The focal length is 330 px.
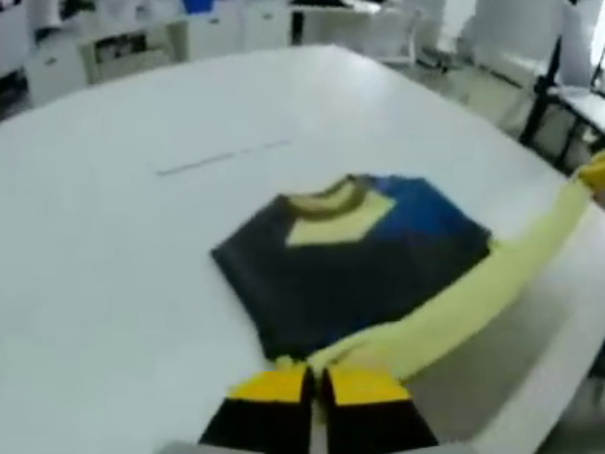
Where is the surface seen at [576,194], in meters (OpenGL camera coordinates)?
(0.276, 0.033, -0.250)

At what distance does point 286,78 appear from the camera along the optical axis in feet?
2.64

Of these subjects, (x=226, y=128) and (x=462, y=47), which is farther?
(x=462, y=47)

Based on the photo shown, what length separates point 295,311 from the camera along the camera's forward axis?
1.019ft

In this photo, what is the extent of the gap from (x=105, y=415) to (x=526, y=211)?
63.1 cm

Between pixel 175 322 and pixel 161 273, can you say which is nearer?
pixel 175 322

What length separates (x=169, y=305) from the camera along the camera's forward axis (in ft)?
1.04

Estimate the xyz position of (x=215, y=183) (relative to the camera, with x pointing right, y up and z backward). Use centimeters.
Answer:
(-12.5, 6.3, -46.7)

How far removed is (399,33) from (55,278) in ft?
9.12

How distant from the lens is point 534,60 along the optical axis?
3265 mm

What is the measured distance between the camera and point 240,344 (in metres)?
0.29

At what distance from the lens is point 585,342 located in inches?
11.12

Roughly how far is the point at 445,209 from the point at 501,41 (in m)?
4.82

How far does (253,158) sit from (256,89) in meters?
0.31

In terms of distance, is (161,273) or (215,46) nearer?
(161,273)

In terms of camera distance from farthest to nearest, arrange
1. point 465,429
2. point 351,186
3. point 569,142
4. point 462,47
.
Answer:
point 462,47
point 569,142
point 351,186
point 465,429

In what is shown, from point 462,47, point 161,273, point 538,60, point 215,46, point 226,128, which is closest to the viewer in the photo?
point 161,273

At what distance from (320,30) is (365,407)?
379.2 cm

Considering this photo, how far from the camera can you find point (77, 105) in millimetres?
704

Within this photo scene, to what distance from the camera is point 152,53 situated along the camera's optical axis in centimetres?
360.2

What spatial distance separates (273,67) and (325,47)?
33.7cm

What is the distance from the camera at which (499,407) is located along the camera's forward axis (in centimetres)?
24.1

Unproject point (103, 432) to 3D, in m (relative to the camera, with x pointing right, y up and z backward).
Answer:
(-0.176, -0.179, -0.210)
